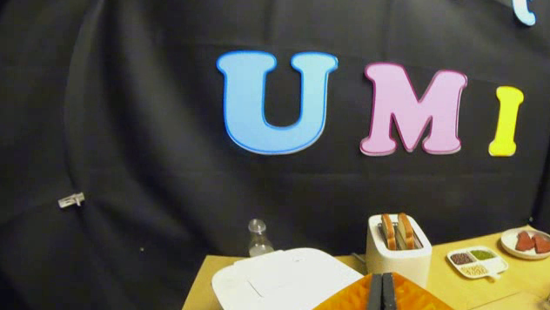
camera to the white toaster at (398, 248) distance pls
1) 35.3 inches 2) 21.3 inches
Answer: 2) 21.3 inches
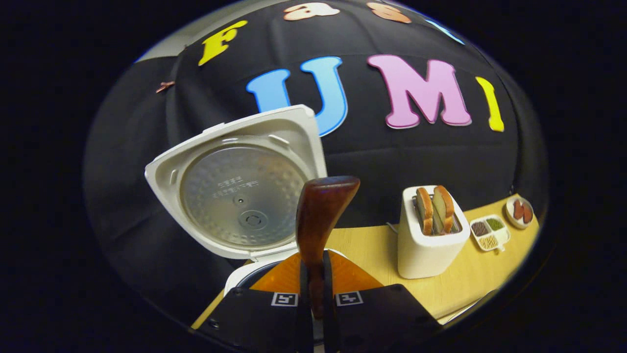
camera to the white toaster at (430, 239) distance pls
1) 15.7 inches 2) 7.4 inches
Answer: 2) 7.4 inches
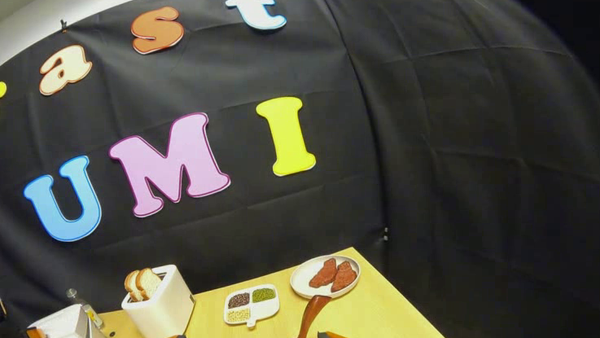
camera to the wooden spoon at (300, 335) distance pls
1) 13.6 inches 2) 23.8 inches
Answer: 1) 13.6 inches
